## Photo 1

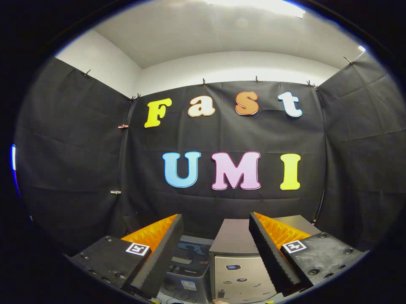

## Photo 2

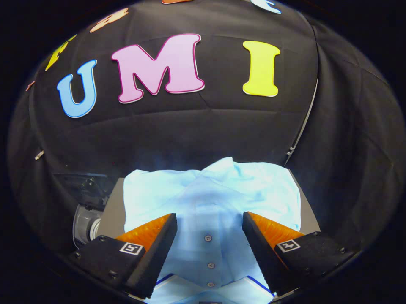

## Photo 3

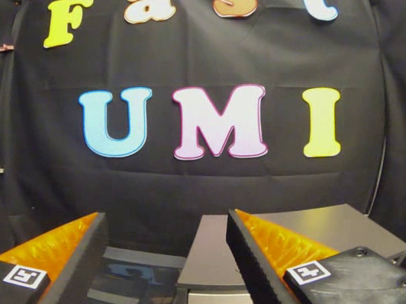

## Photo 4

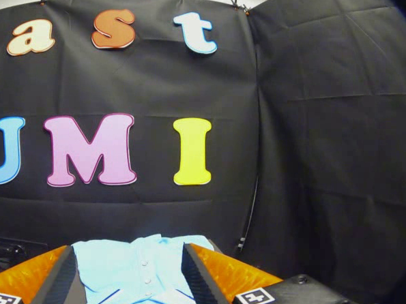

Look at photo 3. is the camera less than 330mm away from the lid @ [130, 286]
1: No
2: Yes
1
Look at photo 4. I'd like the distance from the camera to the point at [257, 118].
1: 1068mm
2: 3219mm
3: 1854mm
1
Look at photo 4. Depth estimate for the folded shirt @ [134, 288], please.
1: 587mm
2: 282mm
2
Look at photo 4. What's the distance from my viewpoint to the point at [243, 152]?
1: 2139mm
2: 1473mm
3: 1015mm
3
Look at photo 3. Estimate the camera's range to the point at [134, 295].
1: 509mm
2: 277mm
1
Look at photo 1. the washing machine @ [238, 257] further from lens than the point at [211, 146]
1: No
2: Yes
1
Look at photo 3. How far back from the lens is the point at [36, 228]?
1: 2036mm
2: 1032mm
2
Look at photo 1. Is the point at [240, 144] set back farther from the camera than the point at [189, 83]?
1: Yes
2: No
2
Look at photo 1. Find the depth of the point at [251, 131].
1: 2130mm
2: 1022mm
2
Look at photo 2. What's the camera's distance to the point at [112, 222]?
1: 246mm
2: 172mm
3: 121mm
2
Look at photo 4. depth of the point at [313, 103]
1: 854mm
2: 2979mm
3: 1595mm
1
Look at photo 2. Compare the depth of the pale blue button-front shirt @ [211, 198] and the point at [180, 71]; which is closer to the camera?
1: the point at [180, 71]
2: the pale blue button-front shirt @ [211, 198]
2
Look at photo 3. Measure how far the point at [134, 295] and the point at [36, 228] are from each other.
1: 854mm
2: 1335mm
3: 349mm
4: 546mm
1
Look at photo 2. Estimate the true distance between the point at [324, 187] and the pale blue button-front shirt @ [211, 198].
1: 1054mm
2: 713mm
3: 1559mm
2
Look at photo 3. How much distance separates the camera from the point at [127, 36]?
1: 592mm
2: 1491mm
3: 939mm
3
